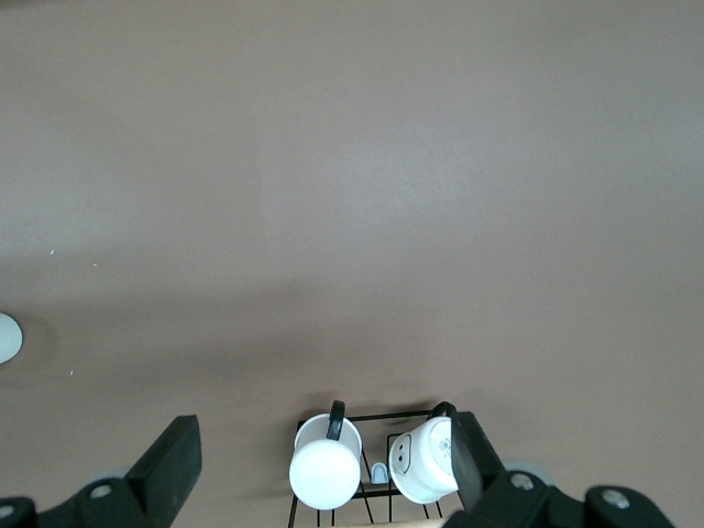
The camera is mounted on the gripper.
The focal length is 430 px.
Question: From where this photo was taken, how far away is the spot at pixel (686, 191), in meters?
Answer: 0.635 meters.

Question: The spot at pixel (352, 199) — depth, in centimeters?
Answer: 62.4 centimeters.

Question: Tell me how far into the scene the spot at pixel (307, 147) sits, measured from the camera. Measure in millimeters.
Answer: 613 millimeters.

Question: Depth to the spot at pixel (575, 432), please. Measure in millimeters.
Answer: 677 millimeters.

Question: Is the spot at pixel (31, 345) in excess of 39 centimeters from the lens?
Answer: Yes.

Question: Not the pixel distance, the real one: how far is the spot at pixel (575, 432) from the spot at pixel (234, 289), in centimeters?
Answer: 58.3 centimeters.

